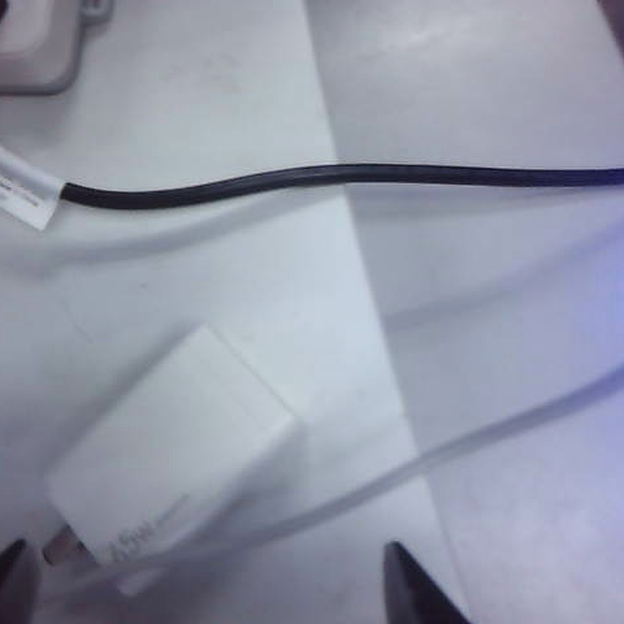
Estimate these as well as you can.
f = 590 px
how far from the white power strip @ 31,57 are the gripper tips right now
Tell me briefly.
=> The distance separating the white power strip @ 31,57 from the fingertips is 192 mm.
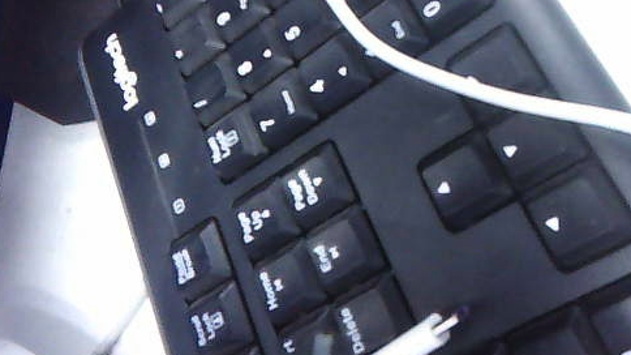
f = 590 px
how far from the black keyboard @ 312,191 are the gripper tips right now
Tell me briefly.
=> The distance separating the black keyboard @ 312,191 from the fingertips is 69 mm.
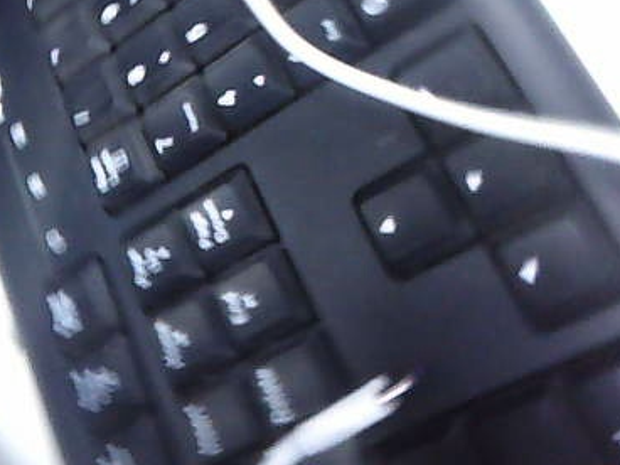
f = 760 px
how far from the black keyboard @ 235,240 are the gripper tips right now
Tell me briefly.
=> The distance separating the black keyboard @ 235,240 from the fingertips is 77 mm.
